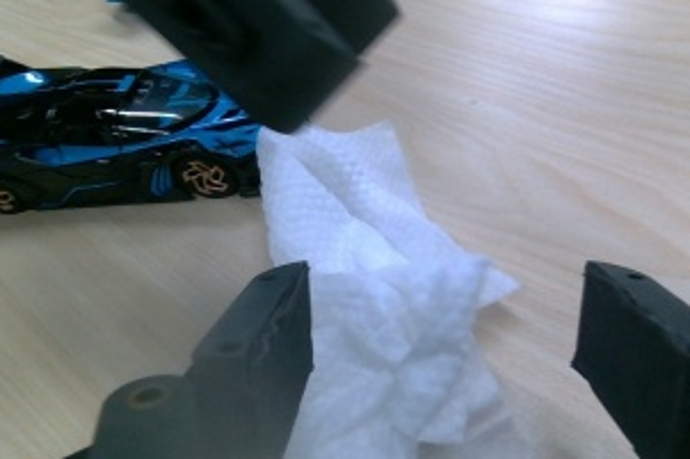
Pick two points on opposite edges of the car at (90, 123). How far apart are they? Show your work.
Physical size ≈ 5.4 cm
Edge pixels: (90, 69), (90, 204)
Apparent size = 204 - 69 = 135 px
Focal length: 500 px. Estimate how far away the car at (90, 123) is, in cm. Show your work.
Distance from the camera = focal length × physical size / apparent size = 500 × 5.4 / 135 = 20.0 cm
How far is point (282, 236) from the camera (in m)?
0.15
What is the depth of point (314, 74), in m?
0.09
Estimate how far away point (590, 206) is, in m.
0.17
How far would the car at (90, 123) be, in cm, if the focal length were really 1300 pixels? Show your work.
Distance from the camera = focal length × physical size / apparent size = 1300 × 5.4 / 135 = 52.0 cm
